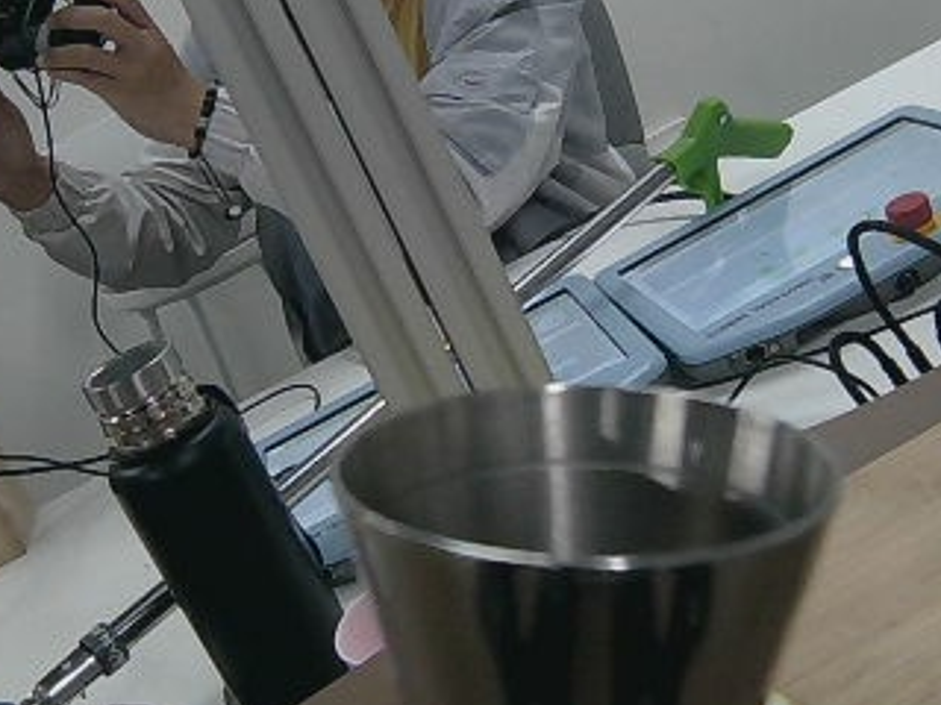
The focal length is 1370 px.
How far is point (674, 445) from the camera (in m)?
0.149
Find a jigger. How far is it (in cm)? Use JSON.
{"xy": [569, 591], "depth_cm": 11.2}
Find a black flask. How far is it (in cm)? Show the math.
Location: (189, 480)
Endpoints: (155, 559), (275, 492)
Apparent size = √((275 − 155)² + (559 − 492)²) = 137 px
True size ≈ 6.6 cm
Depth = focal length × true size ÷ apparent size = 1370 × 6.6 ÷ 137 = 66.0 cm
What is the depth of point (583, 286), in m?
1.035
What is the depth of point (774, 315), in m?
0.867
